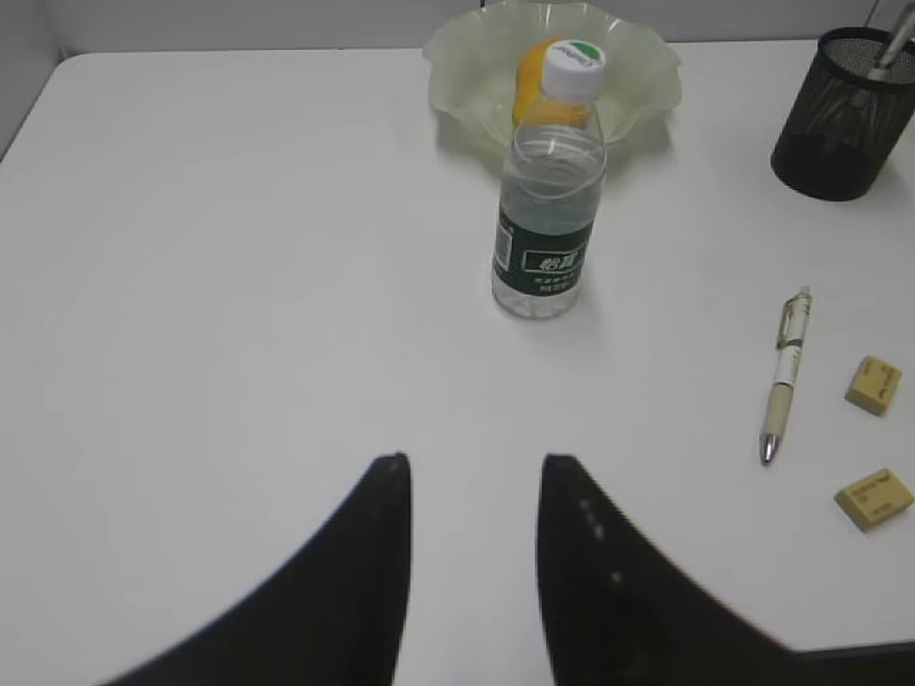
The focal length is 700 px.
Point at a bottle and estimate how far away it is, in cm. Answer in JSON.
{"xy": [558, 160], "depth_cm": 36.6}
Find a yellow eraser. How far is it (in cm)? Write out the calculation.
Pixel: (878, 496)
Endpoints: (846, 513), (904, 484)
Span in the image = √((904 - 846)² + (513 - 484)²) = 65 px
Physical span ≈ 3.4 cm
Distance from the camera = focal length × physical span / span in the image = 700 × 3.4 / 65 = 36.6 cm
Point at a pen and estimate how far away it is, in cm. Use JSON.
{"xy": [795, 313], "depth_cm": 44.8}
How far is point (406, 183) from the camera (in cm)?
54.4
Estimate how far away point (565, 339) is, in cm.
44.3
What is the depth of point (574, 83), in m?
0.345
